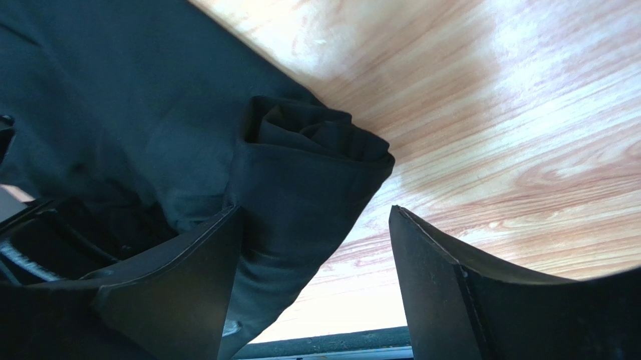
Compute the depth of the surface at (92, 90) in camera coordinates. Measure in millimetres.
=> It's about 195 mm away.
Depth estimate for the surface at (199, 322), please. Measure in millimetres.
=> The camera is 96 mm from the surface at (199, 322).
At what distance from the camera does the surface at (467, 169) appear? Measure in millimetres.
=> Maybe 150 mm.
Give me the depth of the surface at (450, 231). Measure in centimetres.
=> 16.6 cm or so.
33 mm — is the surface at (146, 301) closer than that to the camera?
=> No.
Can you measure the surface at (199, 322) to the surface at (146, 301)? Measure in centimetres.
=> They're about 3.3 cm apart.
